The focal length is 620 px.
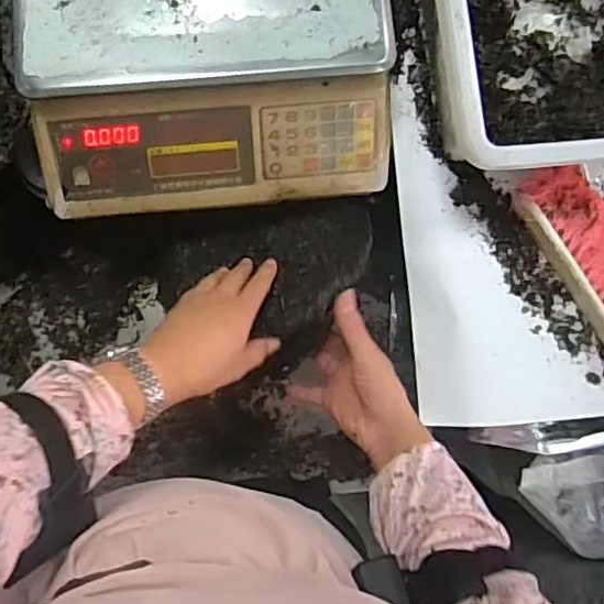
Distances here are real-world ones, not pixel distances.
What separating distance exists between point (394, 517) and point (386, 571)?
0.041 meters

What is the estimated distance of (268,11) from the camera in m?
0.504

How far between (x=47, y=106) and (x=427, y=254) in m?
0.387

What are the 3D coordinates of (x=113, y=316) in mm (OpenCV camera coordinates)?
(-235, 14, 770)

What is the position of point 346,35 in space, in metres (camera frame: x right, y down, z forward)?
(0.038, -0.232, 0.508)

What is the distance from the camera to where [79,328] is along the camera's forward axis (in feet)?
2.519

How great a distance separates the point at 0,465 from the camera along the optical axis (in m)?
0.348

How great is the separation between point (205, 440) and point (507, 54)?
564 millimetres

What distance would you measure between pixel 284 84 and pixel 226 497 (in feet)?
1.125

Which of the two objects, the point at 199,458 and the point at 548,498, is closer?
the point at 548,498

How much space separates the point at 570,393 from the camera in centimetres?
64.1

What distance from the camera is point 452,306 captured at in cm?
62.7

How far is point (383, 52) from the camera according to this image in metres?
0.516

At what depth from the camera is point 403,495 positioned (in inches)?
20.58

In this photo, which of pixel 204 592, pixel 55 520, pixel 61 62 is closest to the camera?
pixel 204 592

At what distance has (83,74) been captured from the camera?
19.30 inches

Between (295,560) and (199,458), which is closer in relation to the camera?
(295,560)

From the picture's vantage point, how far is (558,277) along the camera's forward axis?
2.082 feet

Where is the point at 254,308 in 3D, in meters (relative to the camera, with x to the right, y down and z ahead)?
(-0.042, 0.003, 0.538)

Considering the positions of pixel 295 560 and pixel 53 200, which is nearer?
pixel 295 560

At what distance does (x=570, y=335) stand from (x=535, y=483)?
14.7cm

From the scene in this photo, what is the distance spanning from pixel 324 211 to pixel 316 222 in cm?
1.6

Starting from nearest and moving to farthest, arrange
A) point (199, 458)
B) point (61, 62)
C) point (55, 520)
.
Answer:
1. point (55, 520)
2. point (61, 62)
3. point (199, 458)
